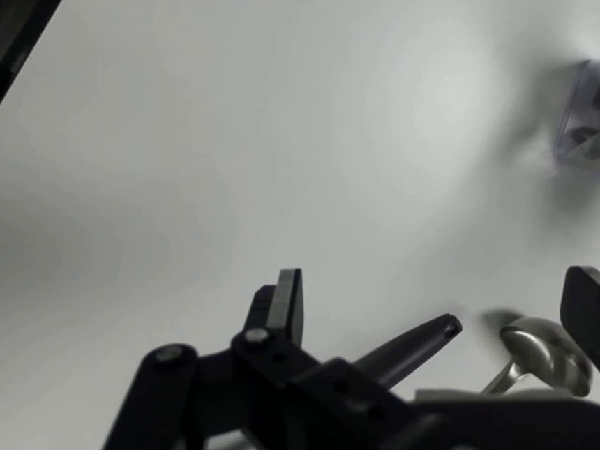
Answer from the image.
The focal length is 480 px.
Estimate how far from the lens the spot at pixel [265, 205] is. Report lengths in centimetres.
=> 41.0 cm
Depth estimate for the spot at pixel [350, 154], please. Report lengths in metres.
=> 0.407 m
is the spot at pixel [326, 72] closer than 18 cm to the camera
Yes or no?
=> No
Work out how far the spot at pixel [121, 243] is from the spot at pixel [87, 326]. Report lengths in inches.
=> 3.1 in
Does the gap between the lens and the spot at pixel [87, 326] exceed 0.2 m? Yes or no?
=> Yes
